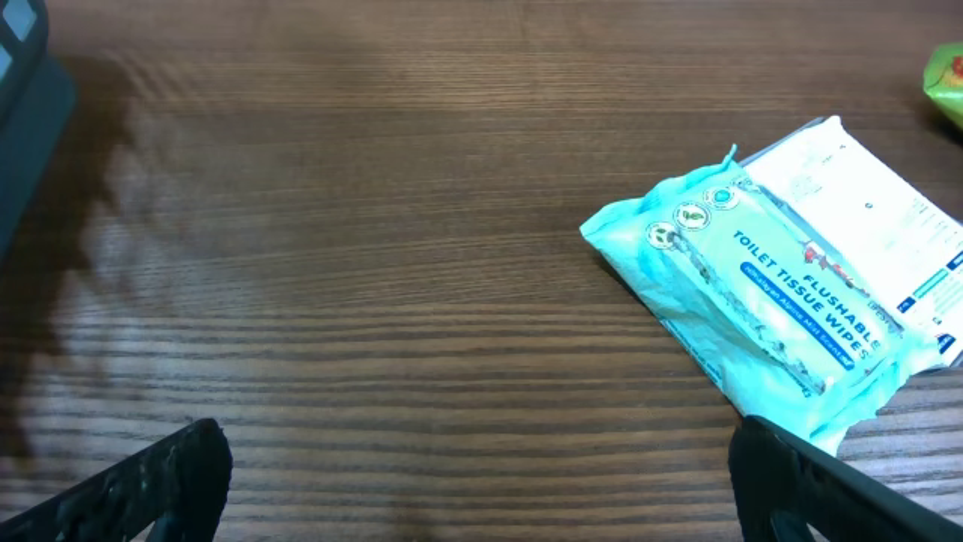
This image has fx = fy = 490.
narrower than 0.2 m, the wipes pack at pixel [804, 347]? Reply YES or NO.
Answer:
YES
Measure longest side of the wipes pack at pixel [804, 347]. Tell me briefly.
Answer:
The span of the wipes pack at pixel [804, 347] along its longest direction is 0.117 m.
Depth estimate for the wipes pack at pixel [804, 347], please. Tell me briefly.
Answer:
The range from the camera to the wipes pack at pixel [804, 347] is 0.175 m.
